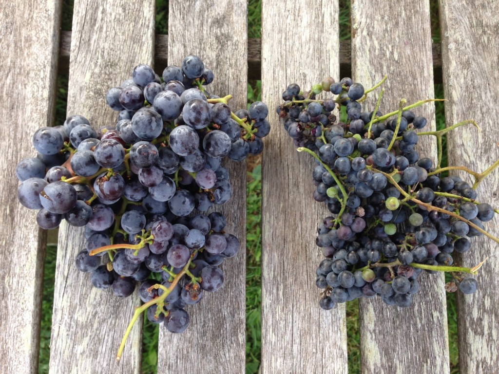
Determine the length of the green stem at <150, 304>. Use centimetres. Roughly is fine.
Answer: 7 cm.
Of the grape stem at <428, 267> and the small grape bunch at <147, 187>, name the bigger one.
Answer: The small grape bunch.
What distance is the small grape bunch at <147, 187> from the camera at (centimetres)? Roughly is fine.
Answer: 29 cm.
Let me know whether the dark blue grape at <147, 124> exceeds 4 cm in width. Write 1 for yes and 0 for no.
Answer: 0
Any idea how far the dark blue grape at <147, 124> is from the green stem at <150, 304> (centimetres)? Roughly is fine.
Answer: 9 cm.
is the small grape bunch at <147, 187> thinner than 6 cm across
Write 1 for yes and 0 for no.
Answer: 0
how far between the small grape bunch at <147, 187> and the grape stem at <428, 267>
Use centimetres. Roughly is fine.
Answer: 15 cm.
